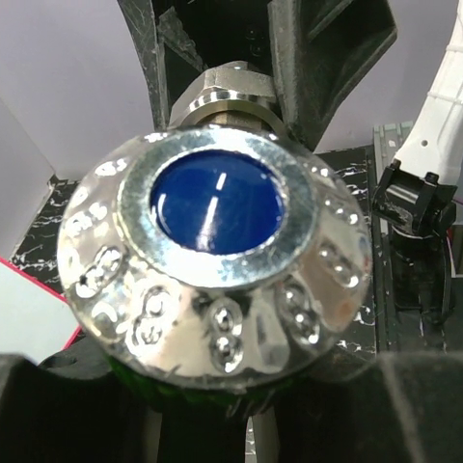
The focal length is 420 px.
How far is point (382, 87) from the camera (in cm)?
71.3
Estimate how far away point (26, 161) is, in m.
0.946
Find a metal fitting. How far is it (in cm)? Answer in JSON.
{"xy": [229, 98], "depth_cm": 12.0}
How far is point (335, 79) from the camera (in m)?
0.141
